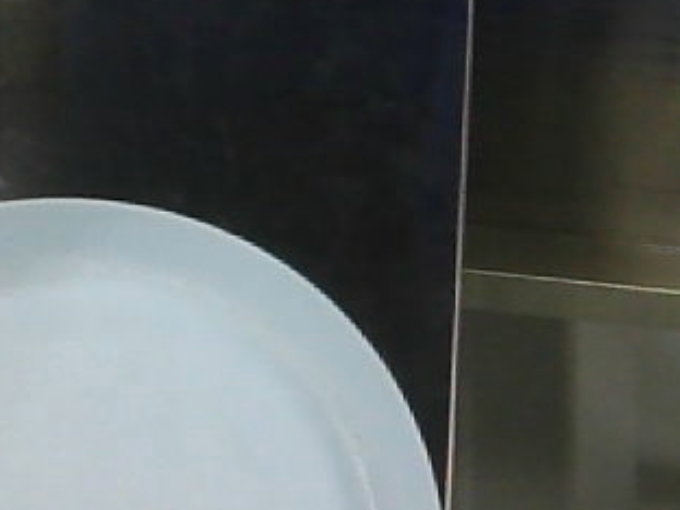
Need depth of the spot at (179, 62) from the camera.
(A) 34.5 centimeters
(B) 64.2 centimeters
A
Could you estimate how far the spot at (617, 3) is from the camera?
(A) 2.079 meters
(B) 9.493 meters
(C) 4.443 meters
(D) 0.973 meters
D
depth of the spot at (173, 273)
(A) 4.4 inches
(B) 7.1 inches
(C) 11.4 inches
C
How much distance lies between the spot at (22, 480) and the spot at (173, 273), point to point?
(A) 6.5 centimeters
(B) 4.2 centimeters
A
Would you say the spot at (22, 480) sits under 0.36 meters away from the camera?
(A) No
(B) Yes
B
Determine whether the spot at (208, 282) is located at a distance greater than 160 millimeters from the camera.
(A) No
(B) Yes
B
